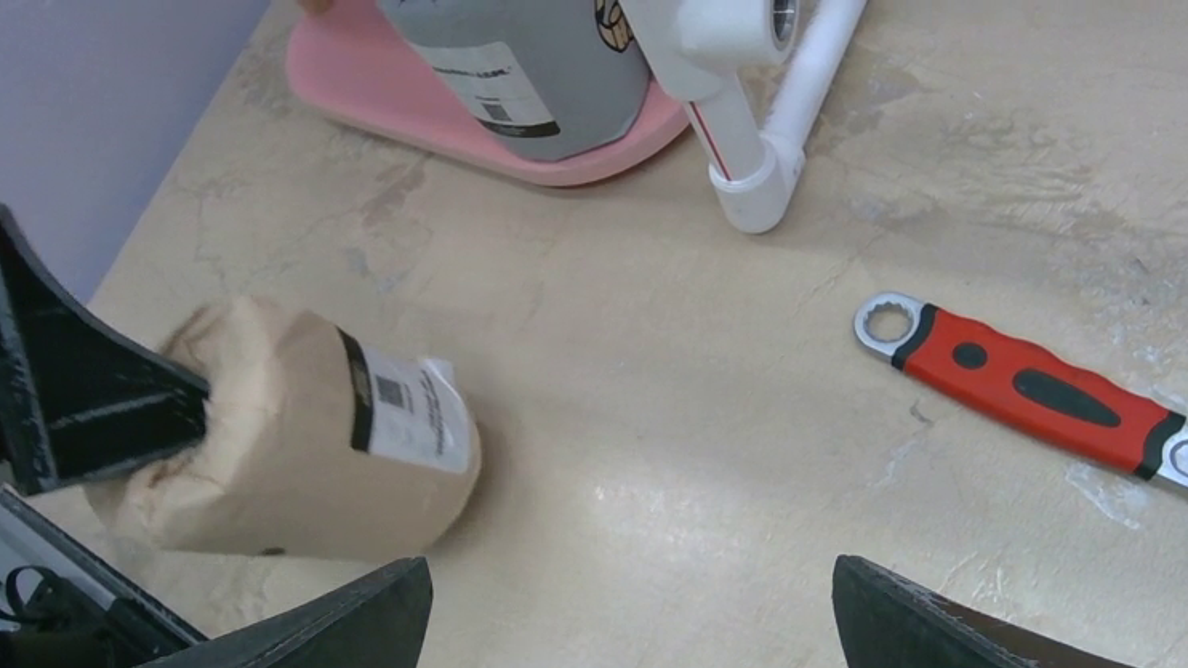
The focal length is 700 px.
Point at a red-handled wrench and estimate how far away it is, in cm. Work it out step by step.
Pixel: (985, 367)
Opposite edges: (1071, 450), (1103, 378)
Size in pixels = √((1103 - 1071)² + (450 - 378)²) = 79 px
Physical size ≈ 3.2 cm
Distance from the camera = focal length × physical size / size in pixels = 700 × 3.2 / 79 = 28.4 cm
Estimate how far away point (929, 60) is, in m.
0.38
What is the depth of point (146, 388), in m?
0.26
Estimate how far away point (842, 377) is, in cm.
33.4
